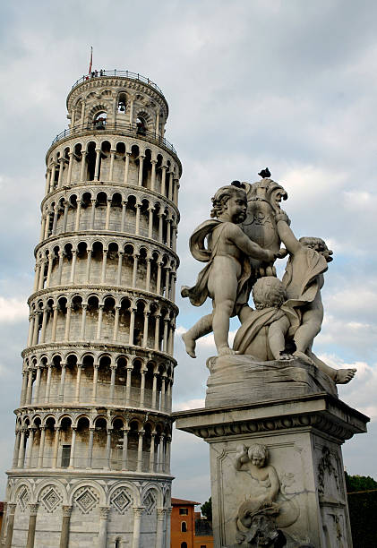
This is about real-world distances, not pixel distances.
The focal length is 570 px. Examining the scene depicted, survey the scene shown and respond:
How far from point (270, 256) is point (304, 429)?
1.76 metres

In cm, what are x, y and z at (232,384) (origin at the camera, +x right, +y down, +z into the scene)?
(37, 93, 481)

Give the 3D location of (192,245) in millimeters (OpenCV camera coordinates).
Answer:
(44, -277, 5637)

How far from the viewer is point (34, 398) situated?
41.3m

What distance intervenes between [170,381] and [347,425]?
40.1 m

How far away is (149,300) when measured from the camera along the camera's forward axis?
142ft

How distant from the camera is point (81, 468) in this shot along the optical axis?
125 feet

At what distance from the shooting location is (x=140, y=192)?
4544 centimetres

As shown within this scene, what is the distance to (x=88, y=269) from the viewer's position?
42750mm

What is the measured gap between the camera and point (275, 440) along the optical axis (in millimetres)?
4512

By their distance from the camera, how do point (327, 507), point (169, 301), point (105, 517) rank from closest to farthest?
point (327, 507)
point (105, 517)
point (169, 301)

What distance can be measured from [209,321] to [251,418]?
118 cm

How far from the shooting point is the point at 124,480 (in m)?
38.1

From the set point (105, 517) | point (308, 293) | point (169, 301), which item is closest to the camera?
point (308, 293)

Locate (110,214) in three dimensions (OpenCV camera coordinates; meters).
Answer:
(-6.08, -4.64, 44.75)

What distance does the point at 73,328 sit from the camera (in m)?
41.8

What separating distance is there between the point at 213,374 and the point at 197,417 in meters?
0.42

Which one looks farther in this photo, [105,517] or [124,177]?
[124,177]

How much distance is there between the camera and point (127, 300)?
4259 centimetres

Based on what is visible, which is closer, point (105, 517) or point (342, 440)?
point (342, 440)

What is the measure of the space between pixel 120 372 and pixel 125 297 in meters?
5.42

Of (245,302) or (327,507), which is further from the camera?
(245,302)

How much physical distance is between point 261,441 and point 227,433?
0.29 metres
